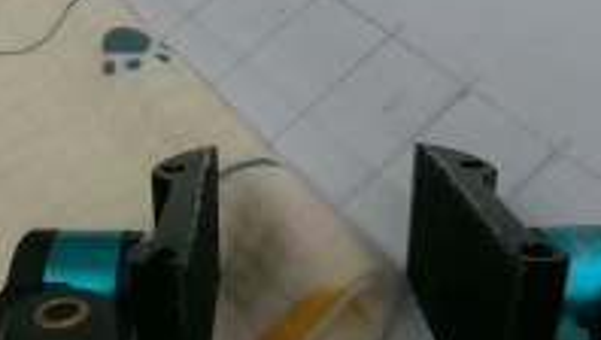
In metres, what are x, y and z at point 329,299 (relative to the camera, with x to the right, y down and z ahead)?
(0.004, 0.021, 0.108)

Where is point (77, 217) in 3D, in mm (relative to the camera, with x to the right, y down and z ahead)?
(-39, 8, 113)

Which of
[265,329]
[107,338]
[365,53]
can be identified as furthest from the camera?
[365,53]

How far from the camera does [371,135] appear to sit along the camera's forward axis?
0.408 feet

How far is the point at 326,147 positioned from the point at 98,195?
0.04 m

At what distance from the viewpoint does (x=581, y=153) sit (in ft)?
0.38

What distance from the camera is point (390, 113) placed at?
0.13 m

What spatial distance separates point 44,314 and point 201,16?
95 millimetres

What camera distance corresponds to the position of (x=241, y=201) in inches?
4.67

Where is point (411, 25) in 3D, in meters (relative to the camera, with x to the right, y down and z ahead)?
(0.022, -0.029, 0.135)

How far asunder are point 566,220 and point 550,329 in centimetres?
4.7

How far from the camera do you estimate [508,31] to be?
129 mm

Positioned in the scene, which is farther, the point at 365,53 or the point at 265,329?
the point at 365,53

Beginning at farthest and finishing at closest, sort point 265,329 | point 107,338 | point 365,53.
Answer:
point 365,53, point 265,329, point 107,338

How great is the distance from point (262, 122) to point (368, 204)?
28 mm

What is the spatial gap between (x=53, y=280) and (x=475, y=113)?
8.0 centimetres

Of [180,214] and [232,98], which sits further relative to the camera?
[232,98]

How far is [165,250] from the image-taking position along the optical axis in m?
0.07

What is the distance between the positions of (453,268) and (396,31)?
6.7 cm

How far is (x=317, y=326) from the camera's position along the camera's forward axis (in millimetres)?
107

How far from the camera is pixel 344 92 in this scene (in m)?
0.13

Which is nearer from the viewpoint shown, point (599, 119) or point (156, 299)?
point (156, 299)

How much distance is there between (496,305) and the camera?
0.07 metres
